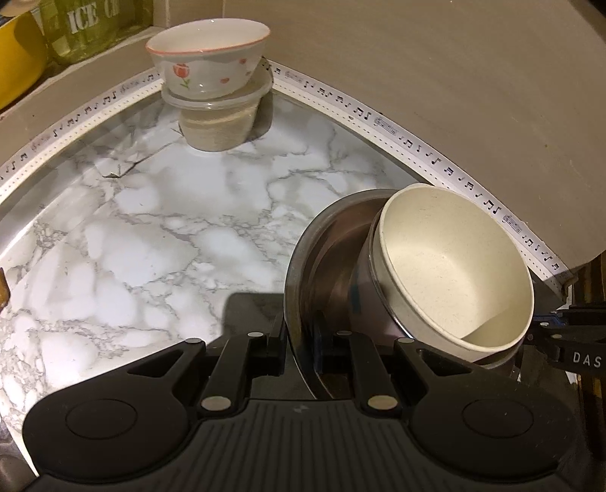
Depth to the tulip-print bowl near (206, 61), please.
0.169 metres
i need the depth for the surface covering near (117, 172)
0.243 metres
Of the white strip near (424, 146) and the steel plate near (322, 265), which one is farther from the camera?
the white strip
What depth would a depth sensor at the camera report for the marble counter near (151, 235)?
0.218 metres
